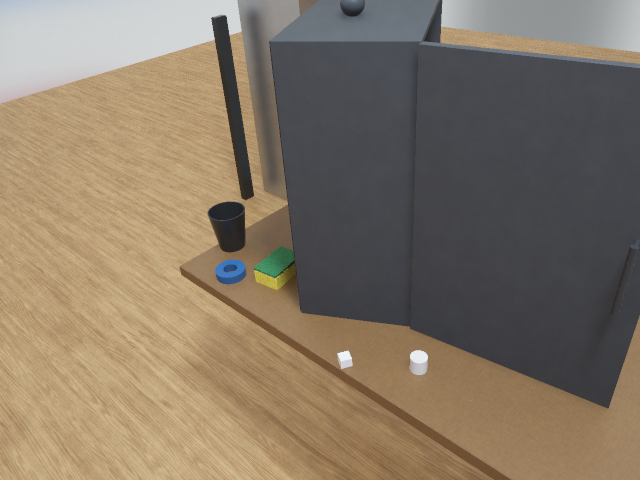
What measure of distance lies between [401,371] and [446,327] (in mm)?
119

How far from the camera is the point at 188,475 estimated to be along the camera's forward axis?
1653 millimetres

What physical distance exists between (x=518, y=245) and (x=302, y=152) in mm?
383

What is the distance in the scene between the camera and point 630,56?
4585mm

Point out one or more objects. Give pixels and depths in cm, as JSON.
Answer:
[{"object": "cup", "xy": [229, 228], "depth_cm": 131.9}]

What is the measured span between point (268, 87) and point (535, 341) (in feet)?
6.691

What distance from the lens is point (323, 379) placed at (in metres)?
1.926

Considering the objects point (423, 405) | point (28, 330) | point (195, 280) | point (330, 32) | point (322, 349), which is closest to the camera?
point (330, 32)

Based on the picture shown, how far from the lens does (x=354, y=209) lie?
988 mm

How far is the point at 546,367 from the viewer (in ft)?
3.101

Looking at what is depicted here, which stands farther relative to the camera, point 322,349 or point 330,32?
point 322,349

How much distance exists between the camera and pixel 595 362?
88.2cm

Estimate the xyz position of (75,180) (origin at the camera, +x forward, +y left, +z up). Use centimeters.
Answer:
(336.7, 148.2, 36.1)

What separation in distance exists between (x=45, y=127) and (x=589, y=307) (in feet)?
13.886

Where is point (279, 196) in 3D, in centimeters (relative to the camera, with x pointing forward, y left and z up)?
(300.6, 21.9, 23.5)

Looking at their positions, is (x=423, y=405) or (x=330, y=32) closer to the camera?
(x=330, y=32)

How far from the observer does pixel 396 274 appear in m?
1.044

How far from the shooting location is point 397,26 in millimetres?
882
